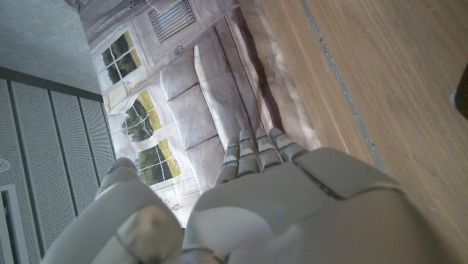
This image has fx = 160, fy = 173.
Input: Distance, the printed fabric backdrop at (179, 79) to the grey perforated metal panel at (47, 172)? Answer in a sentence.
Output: The vector from the printed fabric backdrop at (179, 79) to the grey perforated metal panel at (47, 172) has a length of 1183mm.
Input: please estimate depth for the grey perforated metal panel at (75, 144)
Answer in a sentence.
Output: Looking through the camera, the grey perforated metal panel at (75, 144) is about 1264mm away.
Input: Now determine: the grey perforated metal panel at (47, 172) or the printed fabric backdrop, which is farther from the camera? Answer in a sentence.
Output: Of the grey perforated metal panel at (47, 172) and the printed fabric backdrop, the more remote from the camera is the grey perforated metal panel.
